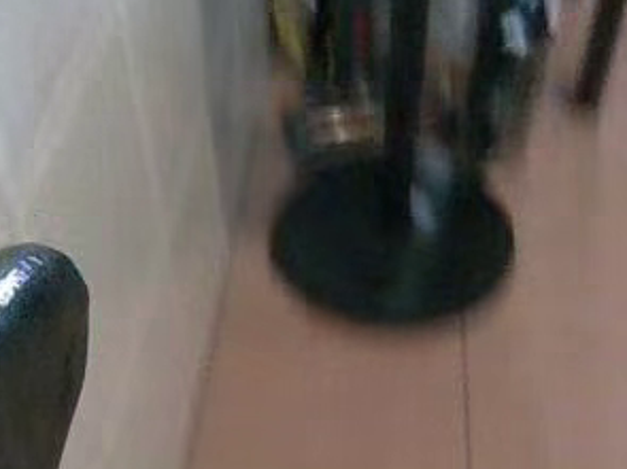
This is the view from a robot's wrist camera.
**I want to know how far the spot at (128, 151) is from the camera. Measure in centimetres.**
59.9 centimetres

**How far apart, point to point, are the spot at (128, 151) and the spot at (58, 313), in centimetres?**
52.0 centimetres

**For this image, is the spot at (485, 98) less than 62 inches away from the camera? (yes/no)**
Yes

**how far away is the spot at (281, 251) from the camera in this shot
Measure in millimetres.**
1031 millimetres

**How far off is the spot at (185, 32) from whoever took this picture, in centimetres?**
75.2 centimetres

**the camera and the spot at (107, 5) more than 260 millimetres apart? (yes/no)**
Yes

